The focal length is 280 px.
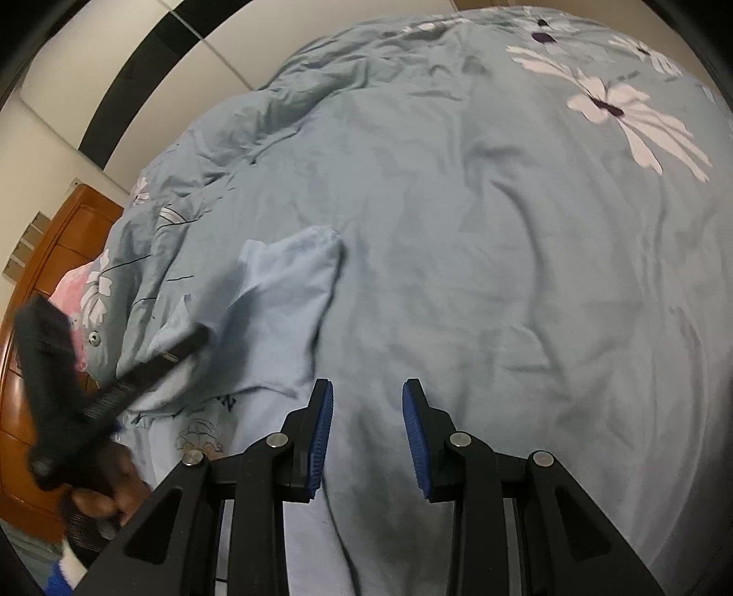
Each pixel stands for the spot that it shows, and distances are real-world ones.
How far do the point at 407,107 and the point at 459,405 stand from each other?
12.77 inches

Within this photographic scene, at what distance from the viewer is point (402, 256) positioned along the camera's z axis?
186mm

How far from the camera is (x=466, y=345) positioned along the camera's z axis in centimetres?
14.0

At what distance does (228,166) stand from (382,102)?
0.36m

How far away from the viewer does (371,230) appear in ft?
0.70

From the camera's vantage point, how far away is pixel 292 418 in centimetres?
9.2

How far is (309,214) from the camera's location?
27.0 centimetres

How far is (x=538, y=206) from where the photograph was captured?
135mm

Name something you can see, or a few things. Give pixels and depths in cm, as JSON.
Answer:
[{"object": "floral bedspread", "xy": [504, 229], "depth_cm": 14.8}]

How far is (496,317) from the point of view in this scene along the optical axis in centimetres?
13.6

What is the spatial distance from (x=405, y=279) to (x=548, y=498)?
147mm

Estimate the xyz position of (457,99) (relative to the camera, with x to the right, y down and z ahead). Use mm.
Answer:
(99, -234, 231)

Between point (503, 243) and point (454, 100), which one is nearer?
point (503, 243)

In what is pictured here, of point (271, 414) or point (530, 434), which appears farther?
point (271, 414)

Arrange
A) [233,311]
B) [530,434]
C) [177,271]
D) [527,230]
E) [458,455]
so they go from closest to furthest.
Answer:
[458,455], [530,434], [527,230], [233,311], [177,271]

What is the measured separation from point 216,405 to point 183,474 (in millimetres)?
144

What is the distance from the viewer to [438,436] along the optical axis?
83 millimetres

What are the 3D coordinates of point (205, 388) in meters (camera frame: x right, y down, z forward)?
(-0.126, 0.058, 0.189)
